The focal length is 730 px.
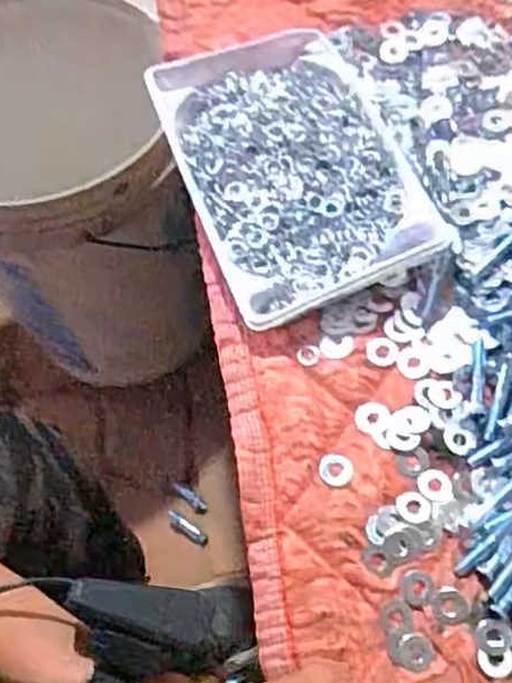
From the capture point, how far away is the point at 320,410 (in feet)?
1.576

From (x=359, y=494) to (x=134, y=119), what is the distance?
1.866ft

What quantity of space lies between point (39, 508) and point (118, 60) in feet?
1.815

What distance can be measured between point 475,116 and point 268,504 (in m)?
0.326

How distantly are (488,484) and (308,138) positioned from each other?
0.923 ft

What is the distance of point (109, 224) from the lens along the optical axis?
756mm

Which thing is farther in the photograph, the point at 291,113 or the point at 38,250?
the point at 38,250

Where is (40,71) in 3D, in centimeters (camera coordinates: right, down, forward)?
(-22.3, -27.7, 86.1)

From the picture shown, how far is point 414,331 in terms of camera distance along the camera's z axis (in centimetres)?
50.5

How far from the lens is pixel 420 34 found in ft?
2.053

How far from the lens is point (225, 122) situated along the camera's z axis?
0.566 metres

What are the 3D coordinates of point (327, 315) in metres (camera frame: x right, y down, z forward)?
(0.051, -0.017, 0.514)

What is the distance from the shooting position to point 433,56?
0.612m

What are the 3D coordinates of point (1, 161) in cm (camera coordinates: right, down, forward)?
(-28.9, -19.8, 92.6)

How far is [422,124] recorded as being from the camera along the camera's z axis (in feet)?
1.884

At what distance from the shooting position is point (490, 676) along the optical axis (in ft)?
1.264

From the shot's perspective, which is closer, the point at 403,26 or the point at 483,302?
the point at 483,302

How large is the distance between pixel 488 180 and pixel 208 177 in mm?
200

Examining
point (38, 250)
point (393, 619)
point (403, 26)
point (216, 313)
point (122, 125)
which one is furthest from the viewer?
point (122, 125)

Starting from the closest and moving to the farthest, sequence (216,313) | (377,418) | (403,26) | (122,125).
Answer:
(377,418), (216,313), (403,26), (122,125)

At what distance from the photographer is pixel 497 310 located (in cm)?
49.3

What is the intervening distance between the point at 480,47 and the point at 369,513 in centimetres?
39.3

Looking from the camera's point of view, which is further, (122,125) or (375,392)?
(122,125)
